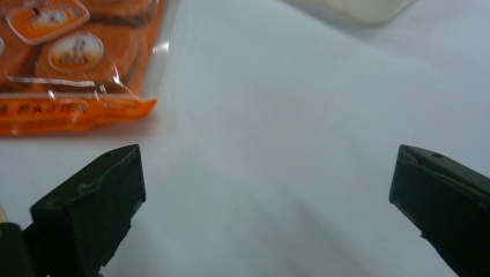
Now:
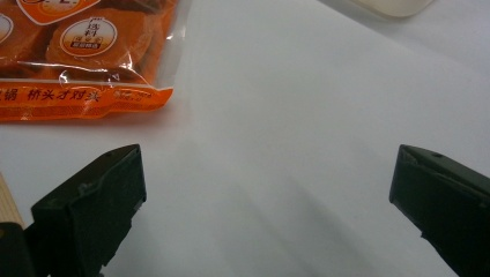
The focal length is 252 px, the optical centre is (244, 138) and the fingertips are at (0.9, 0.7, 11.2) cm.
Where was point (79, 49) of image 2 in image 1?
[66, 63]
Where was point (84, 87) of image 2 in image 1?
[73, 100]
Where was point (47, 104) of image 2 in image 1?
[37, 118]
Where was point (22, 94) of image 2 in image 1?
[12, 108]
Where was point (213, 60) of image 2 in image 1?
[196, 70]
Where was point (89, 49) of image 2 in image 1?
[76, 63]
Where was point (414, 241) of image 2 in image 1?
[407, 242]
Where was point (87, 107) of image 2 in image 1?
[75, 120]
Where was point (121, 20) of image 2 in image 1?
[108, 34]
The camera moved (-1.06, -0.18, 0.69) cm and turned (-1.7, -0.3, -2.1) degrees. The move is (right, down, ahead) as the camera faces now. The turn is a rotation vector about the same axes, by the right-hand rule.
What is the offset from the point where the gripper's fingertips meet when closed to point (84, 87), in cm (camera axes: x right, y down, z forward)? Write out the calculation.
Same point in image 1: (73, 100)
Lens distortion: small
Without the rotation = (73, 100) rotated by (1.7, 0.3, 2.1) degrees = (76, 86)
Disparity in x = 76 - 84 = -8 px, too small to triangulate
Depth ≈ 15.3 cm
Right of the camera = (x - centre x) * depth / focal length = (84 - 244) * 15.3 / 252 = -9.7 cm
Down from the camera = (y - centre y) * depth / focal length = (87 - 138) * 15.3 / 252 = -3.1 cm
From the fingertips = (right, down, depth) - fingertips = (-9.7, -3.1, 15.3) - (0.9, 0.7, 11.2) = (-10.6, -3.8, 4.1) cm
Between the fingers? no
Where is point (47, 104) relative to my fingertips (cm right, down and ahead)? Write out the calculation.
Same point in image 1: (37, 118)
Lens distortion: small
Without the rotation = (37, 118) rotated by (1.7, 0.3, 2.1) degrees = (40, 103)
Disparity in x = 40 - 47 = -7 px, too small to triangulate
Depth ≈ 15.2 cm
Right of the camera = (x - centre x) * depth / focal length = (47 - 244) * 15.2 / 252 = -11.9 cm
Down from the camera = (y - centre y) * depth / focal length = (104 - 138) * 15.2 / 252 = -2.1 cm
From the fingertips = (right, down, depth) - fingertips = (-11.9, -2.1, 15.2) - (0.9, 0.7, 11.2) = (-12.8, -2.8, 4.0) cm
Between the fingers? no
